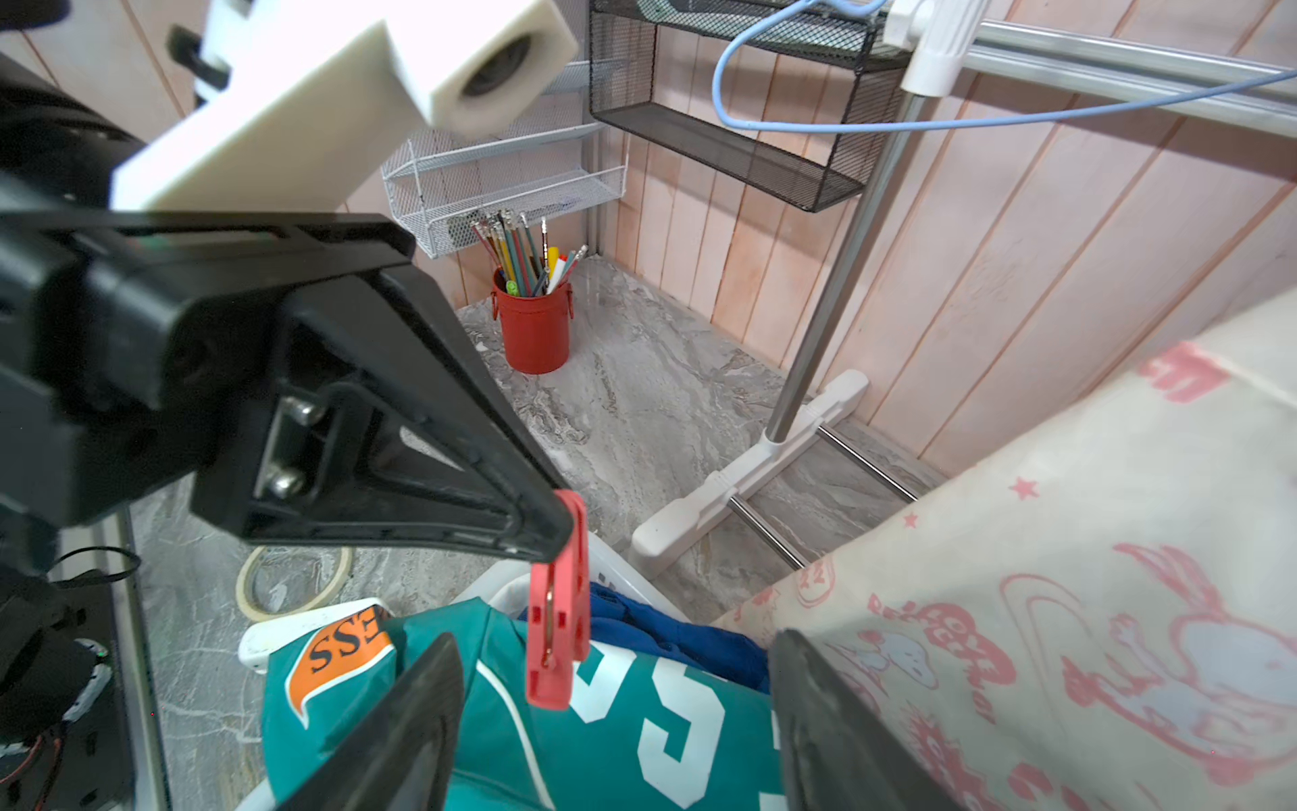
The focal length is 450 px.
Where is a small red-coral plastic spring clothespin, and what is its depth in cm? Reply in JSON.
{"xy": [558, 617], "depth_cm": 12.1}
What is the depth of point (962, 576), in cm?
15.4
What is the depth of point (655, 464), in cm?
53.9
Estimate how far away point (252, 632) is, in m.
0.36
